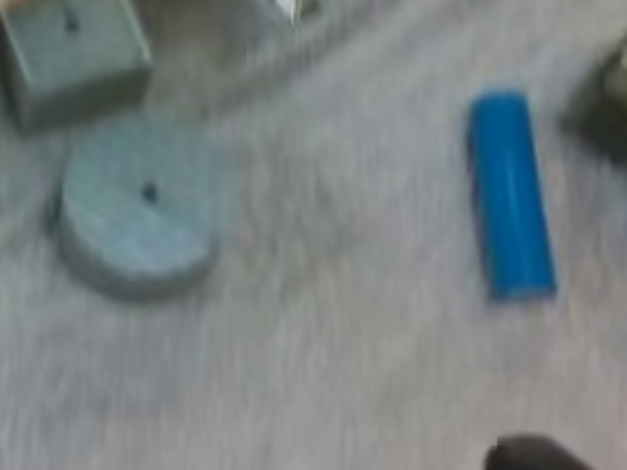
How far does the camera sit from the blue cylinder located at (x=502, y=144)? About 423 millimetres.
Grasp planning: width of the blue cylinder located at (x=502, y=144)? About 20 millimetres.
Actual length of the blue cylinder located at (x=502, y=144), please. About 67 millimetres.
